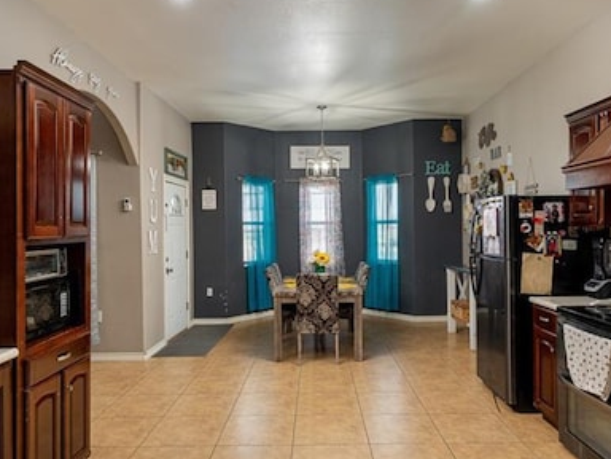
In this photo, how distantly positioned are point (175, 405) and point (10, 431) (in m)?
1.87

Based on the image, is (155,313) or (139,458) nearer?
(139,458)

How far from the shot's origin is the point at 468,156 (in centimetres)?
695

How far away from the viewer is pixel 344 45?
13.9 feet

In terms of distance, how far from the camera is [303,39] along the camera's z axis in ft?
13.4

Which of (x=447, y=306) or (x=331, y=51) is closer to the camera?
(x=331, y=51)

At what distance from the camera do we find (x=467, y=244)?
7.02 m

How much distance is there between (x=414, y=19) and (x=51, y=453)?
3602 mm

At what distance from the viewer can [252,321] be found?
7.56 meters

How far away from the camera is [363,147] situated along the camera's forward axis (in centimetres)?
791

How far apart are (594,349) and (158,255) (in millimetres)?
4771

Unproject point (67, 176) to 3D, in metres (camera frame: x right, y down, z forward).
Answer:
(-1.26, -0.28, 2.74)

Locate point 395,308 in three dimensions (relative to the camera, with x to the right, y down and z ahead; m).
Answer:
(1.36, 1.19, 7.47)

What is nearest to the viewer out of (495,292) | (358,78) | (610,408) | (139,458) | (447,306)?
(610,408)

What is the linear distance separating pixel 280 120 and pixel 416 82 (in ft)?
8.10

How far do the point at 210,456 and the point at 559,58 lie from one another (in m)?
4.15

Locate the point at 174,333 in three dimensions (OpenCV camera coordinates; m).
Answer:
(-1.70, 1.36, 6.59)

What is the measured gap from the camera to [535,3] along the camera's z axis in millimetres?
3435

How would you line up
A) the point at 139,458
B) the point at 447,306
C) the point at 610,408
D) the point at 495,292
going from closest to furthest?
the point at 610,408 < the point at 139,458 < the point at 495,292 < the point at 447,306

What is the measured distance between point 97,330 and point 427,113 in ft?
16.3

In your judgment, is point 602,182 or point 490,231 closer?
point 602,182

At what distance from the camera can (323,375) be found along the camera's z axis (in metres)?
4.78

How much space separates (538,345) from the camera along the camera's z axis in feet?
11.6
